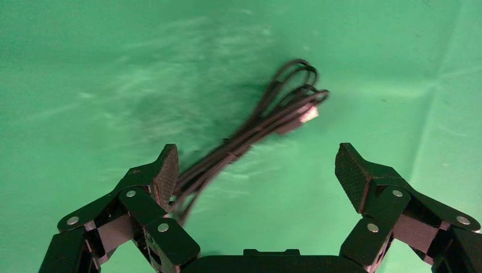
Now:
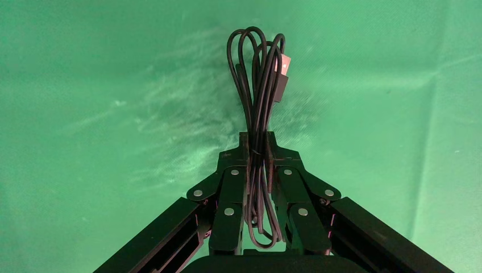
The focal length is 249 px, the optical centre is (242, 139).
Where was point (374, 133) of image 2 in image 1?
[364, 143]
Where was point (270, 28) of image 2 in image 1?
[263, 19]
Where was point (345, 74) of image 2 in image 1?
[341, 78]
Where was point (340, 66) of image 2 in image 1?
[337, 70]
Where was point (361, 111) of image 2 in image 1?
[354, 119]
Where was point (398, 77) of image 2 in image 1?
[396, 85]
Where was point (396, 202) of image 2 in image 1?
hidden
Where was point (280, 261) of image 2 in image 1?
on the gripper
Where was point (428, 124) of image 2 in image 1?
[420, 136]
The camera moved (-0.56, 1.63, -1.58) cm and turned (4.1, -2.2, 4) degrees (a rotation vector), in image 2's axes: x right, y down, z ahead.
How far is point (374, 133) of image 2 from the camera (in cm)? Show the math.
In image 1: (364, 143)
Lens distortion: small
Without the rotation = (364, 143) rotated by (-4.1, 2.2, -4) degrees = (377, 152)
Parallax in y = 152 - 133 = 19 px
Pixels from centre = 152 - 139 = 13 px
Depth = (focal length × move down - pixels from centre × move ahead) / parallax = (249 × 1.63 - 13 × (-1.58)) / 19 = (405.87 - (-20.54)) / 19 = 426.41 / 19 = 22.4 cm
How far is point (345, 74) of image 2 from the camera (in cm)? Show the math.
In image 1: (341, 78)
Lens distortion: small
Without the rotation = (341, 78) rotated by (-4.1, 2.2, -4) degrees = (347, 89)
Parallax in y = 89 - 74 = 15 px
Pixels from centre = 89 - 139 = -50 px
Depth = (focal length × move down - pixels from centre × move ahead) / parallax = (249 × 1.63 - (-50) × (-1.58)) / 15 = (405.87 - 79) / 15 = 326.87 / 15 = 21.8 cm
